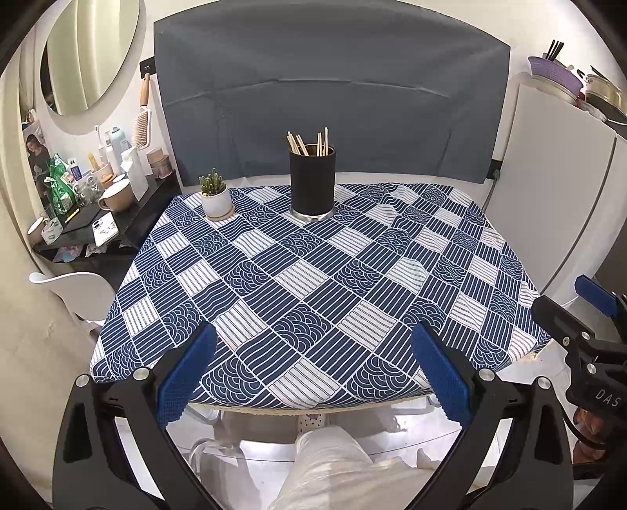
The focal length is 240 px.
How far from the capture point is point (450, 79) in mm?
514

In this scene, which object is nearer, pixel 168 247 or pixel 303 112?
pixel 168 247

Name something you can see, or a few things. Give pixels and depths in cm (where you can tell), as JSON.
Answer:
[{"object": "cluttered side shelf", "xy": [90, 196]}, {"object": "white fridge", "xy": [564, 188]}, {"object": "black cylindrical holder", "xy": [312, 181], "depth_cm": 51.2}, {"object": "white chair", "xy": [75, 290]}, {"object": "white pot", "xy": [216, 198], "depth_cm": 54.0}]

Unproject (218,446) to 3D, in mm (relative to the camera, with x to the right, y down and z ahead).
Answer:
(-391, 786, 704)

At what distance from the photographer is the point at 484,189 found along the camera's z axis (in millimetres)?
796

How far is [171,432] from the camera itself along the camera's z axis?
0.71 meters

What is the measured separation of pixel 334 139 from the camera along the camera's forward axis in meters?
0.68

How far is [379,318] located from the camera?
0.38 m

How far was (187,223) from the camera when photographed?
0.58 metres

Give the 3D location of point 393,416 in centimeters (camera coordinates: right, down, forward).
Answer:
(35.0, 69.4, 83.1)

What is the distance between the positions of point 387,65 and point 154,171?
792mm

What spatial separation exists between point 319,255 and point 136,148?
2.047ft

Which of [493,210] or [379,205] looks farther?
[493,210]

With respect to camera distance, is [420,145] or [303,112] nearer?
[303,112]

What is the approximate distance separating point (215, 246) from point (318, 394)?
14.86 inches

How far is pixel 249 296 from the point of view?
41.3cm

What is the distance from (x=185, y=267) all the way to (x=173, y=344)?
181mm

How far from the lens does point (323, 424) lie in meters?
0.80
